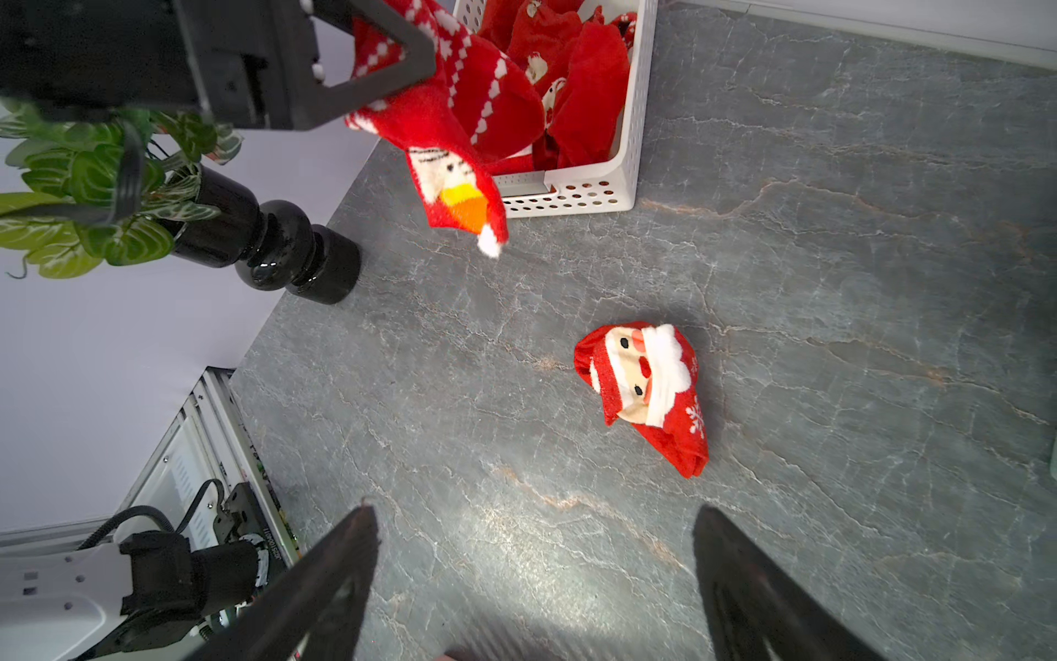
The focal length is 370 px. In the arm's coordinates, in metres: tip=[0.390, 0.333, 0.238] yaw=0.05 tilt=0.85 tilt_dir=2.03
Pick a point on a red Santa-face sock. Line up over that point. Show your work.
Red Santa-face sock: pixel (636, 361)
Going straight down, the gripper lands at: (649, 472)
Offset right in the image ≈ 0.002 m
Offset up in the image ≈ 0.076 m
Image right, in the arm's axes = (cos(yaw), sin(yaw)) = (cos(0.05), sin(0.05)) = (0.999, 0.050)
Image up, in the arm's axes = (-sin(yaw), cos(yaw)) = (-0.050, 0.999)
Move = offset right × image right + offset up × image up = 0.002 × (0.999, 0.050) + 0.076 × (-0.050, 0.999) = (-0.002, 0.076) m
Goal = tip + move = (0.390, 0.333) + (-0.002, 0.076) = (0.388, 0.409) m
Distance to move = √((-0.002)² + 0.076²) = 0.076 m
Lined up already (within 0.02 m)? 0.076 ≥ 0.02, so no
